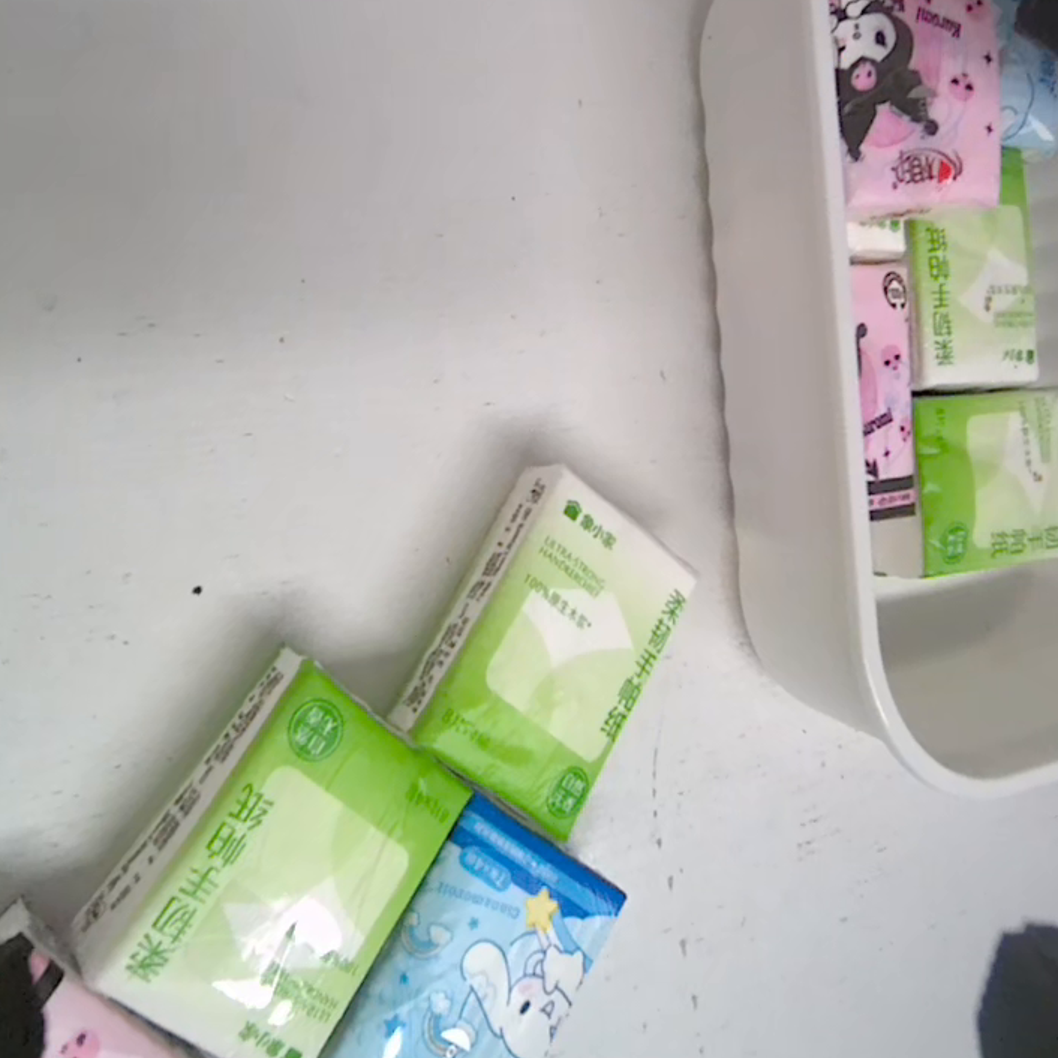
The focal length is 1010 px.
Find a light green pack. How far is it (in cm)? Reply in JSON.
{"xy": [520, 699], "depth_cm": 24.6}
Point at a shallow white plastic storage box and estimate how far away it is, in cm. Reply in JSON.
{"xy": [1019, 636], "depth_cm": 35.2}
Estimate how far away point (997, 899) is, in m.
0.359
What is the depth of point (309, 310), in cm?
25.6
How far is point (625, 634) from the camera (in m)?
0.259
